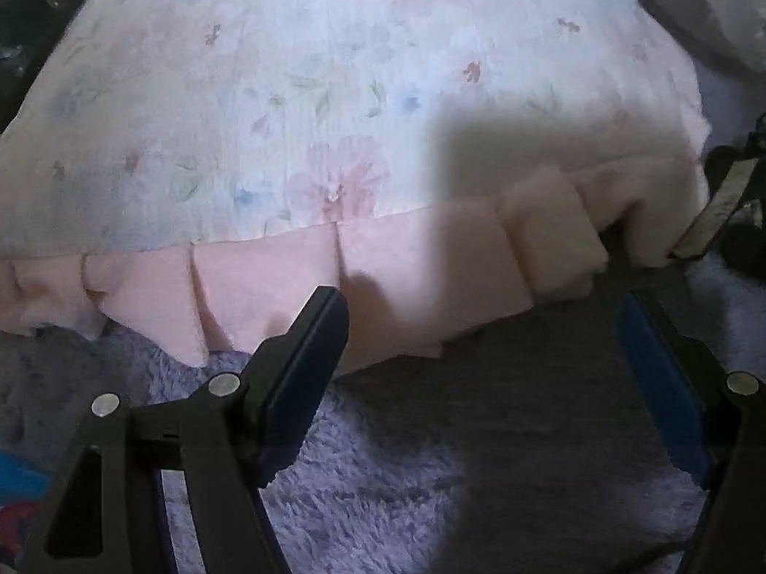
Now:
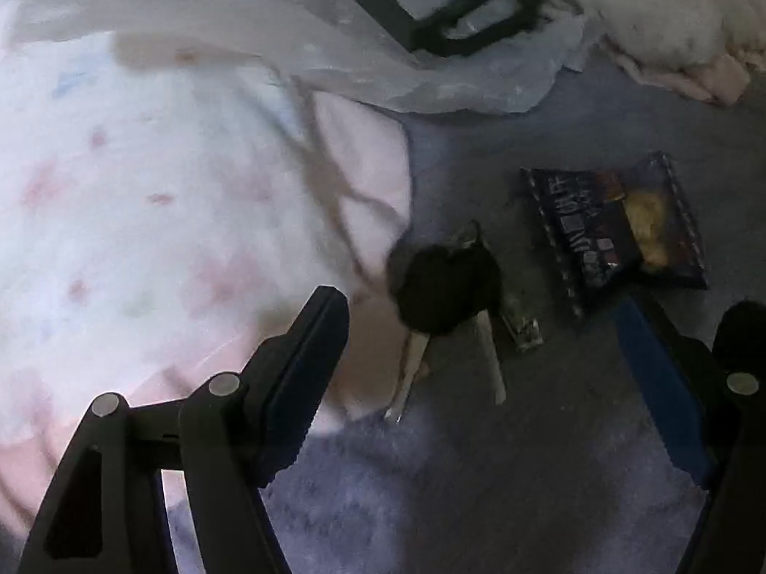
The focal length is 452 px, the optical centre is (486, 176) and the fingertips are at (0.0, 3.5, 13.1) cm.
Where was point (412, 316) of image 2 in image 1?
[713, 187]
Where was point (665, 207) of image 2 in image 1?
out of view
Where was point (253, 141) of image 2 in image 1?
[627, 15]
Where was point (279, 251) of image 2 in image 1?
[658, 102]
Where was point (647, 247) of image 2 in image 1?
out of view
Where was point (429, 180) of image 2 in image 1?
[709, 102]
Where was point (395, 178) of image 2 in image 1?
[692, 89]
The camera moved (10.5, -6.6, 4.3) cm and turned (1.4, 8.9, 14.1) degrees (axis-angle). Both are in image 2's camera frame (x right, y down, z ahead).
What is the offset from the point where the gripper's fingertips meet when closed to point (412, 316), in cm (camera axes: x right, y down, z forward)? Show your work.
In image 1: (713, 187)
Lens distortion: too large to triangulate
Depth ≈ 16.6 cm
Right of the camera ≈ -2.8 cm
Down from the camera ≈ 5.4 cm
Offset = (right, down, depth) − fingertips = (-2.8, 5.4, 16.6) − (0.0, 3.5, 13.1) = (-2.8, 1.9, 3.5) cm
Between the fingers? no
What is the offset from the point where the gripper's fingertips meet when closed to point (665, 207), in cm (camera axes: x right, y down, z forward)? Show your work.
In image 1: out of view, so can't triangulate
Depth ≈ 20.9 cm
Right of the camera ≈ 8.8 cm
Down from the camera ≈ 1.5 cm
Offset = (right, down, depth) − fingertips = (8.8, 1.5, 20.9) − (0.0, 3.5, 13.1) = (8.8, -2.0, 7.8) cm
Between the fingers? no
